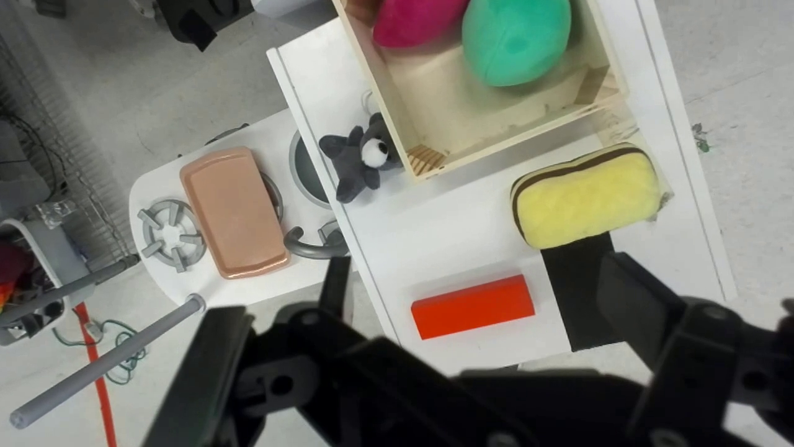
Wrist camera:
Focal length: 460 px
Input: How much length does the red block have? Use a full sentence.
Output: The span of the red block along its longest direction is 3.6in.
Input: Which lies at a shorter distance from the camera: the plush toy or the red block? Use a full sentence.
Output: Looking at the plush toy and the red block, the camera sits closer to the plush toy.
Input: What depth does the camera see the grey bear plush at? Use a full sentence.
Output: Along the camera's viewing axis, the grey bear plush is 12.6in out.
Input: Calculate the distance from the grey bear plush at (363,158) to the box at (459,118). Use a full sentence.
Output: The distance from the grey bear plush to the box is 3.0in.
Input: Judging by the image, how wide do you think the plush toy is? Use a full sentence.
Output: Edge to edge, the plush toy spans 2.0in.
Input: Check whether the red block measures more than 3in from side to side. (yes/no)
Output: no
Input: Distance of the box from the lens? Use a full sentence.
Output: As far as I can tell, the box is 13.0in from the camera.
